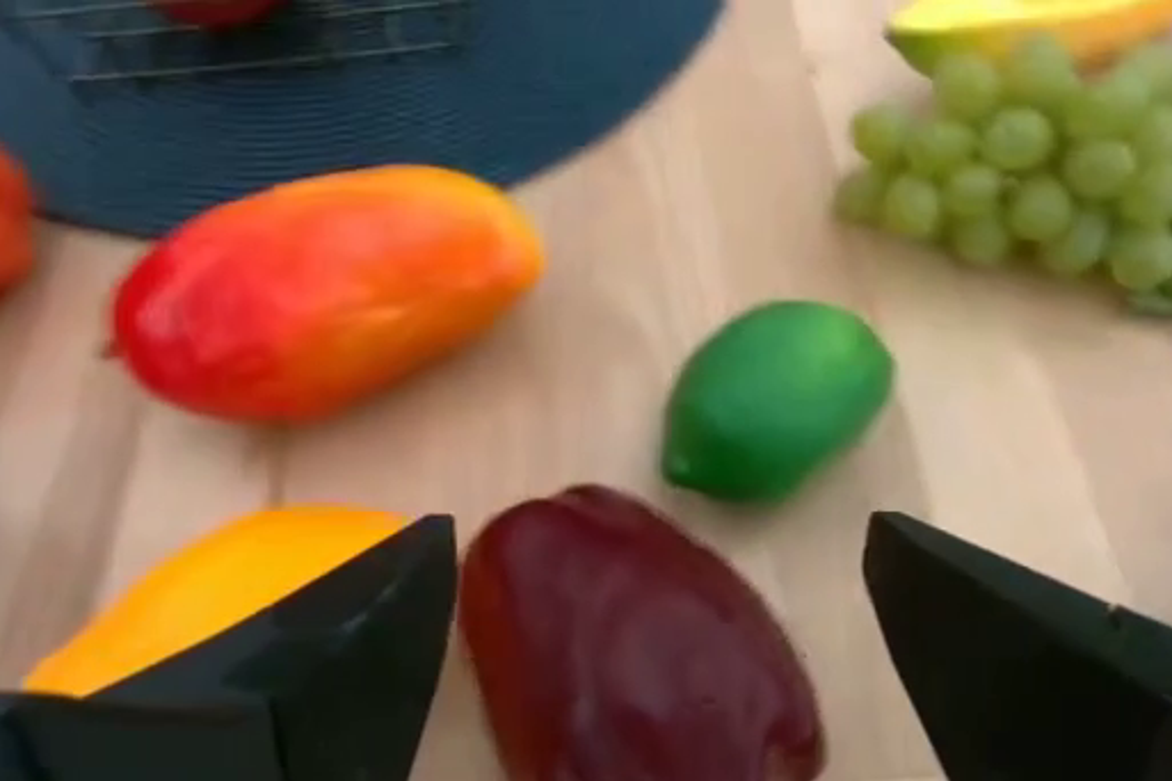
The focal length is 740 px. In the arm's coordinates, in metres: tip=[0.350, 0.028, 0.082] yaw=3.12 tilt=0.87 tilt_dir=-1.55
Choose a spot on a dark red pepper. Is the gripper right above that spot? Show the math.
Dark red pepper: pixel (643, 681)
Where the gripper would land: (652, 606)
Offset right in the image ≈ -0.003 m
Offset up in the image ≈ -0.015 m
Image right, in the arm's axes = (cos(yaw), sin(yaw)) = (cos(3.12), sin(3.12)) = (-1.000, 0.022)
Image up, in the arm's axes = (-sin(yaw), cos(yaw)) = (-0.022, -1.000)
Move = offset right × image right + offset up × image up = -0.003 × (-1.000, 0.022) + (-0.015) × (-0.022, -1.000) = (0.003, 0.015) m
Goal = tip + move = (0.350, 0.028) + (0.003, 0.015) = (0.353, 0.043) m
Distance to move = √(0.003² + 0.015²) = 0.015 m
Lined up (within 0.02 m)? 0.015 < 0.02, so yes
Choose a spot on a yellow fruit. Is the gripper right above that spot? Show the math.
Yellow fruit: pixel (252, 562)
Where the gripper would land: (652, 606)
Offset right in the image ≈ -0.084 m
Offset up in the image ≈ 0.011 m
Image right, in the arm's axes = (cos(yaw), sin(yaw)) = (cos(3.12), sin(3.12)) = (-1.000, 0.022)
Image up, in the arm's axes = (-sin(yaw), cos(yaw)) = (-0.022, -1.000)
Move = offset right × image right + offset up × image up = -0.084 × (-1.000, 0.022) + 0.011 × (-0.022, -1.000) = (0.084, -0.013) m
Goal = tip + move = (0.350, 0.028) + (0.084, -0.013) = (0.434, 0.015) m
Distance to move = √(0.084² + (-0.013)²) = 0.085 m
Lined up (within 0.02 m)? 0.085 ≥ 0.02, so no
